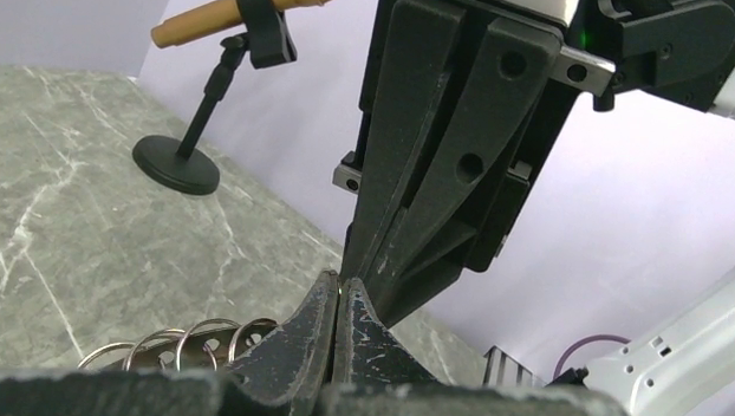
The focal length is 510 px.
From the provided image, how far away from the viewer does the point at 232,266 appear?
1.796 feet

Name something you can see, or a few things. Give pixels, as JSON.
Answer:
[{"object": "rings", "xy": [181, 342]}]

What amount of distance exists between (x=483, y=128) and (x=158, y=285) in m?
0.39

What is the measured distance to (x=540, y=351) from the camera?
726mm

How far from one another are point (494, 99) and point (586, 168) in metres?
0.56

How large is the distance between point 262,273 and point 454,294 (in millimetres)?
306

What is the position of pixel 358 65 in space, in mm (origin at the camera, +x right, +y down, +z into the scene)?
(-13, -200, 725)

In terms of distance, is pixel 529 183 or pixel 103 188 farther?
pixel 103 188

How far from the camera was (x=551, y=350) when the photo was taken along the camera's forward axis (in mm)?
721

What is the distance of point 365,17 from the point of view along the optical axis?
27.93 inches

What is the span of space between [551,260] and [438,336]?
7.29 inches

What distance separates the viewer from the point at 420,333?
654 mm

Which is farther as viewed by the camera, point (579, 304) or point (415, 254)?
point (579, 304)

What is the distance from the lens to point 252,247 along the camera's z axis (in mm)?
602

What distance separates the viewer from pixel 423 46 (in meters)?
0.16

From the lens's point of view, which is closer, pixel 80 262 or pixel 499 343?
pixel 80 262

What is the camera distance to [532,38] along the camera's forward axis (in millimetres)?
149

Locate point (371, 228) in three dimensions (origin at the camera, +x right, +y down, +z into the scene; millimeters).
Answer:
(1, 7, 166)
